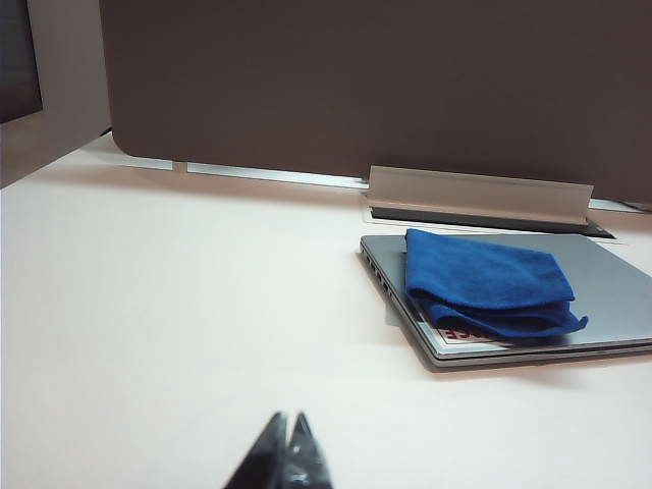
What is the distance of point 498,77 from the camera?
72.4 centimetres

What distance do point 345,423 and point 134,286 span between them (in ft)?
0.849

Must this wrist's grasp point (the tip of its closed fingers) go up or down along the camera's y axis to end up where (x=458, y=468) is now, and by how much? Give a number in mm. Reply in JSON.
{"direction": "down", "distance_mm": 104}

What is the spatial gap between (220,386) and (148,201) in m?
0.417

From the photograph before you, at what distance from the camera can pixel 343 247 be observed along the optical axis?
0.590m

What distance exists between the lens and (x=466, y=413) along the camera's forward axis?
0.341 metres

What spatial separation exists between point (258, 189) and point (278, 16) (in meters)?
0.263

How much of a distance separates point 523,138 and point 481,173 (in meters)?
0.085

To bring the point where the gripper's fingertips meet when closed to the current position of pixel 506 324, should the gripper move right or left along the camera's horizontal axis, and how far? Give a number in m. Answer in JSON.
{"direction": "right", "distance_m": 0.160}

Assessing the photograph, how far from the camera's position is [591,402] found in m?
0.364

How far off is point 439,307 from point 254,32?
0.527m

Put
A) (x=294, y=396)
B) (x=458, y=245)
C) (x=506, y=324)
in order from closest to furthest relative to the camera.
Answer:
1. (x=294, y=396)
2. (x=506, y=324)
3. (x=458, y=245)

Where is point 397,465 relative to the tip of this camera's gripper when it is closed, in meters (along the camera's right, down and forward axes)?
(0.049, 0.101, 0.200)

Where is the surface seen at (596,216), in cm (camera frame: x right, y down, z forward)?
(46.0, -5.1, 81.7)

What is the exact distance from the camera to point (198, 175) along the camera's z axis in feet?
2.653

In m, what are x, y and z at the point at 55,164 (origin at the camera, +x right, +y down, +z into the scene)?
(-0.474, -0.138, 0.790)

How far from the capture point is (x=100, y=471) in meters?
0.271

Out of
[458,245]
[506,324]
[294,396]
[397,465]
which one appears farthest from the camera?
[458,245]

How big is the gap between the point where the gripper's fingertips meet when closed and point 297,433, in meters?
0.232

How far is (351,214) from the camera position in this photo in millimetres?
706

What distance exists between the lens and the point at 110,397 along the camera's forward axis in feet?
1.060

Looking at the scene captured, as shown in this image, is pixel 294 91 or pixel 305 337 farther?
pixel 294 91

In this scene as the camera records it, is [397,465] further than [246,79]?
No

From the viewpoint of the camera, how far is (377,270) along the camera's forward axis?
0.508 m

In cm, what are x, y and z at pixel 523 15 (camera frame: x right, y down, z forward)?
(27.7, -33.8, 68.2)

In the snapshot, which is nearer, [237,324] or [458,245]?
[237,324]

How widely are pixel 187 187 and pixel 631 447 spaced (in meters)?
0.655
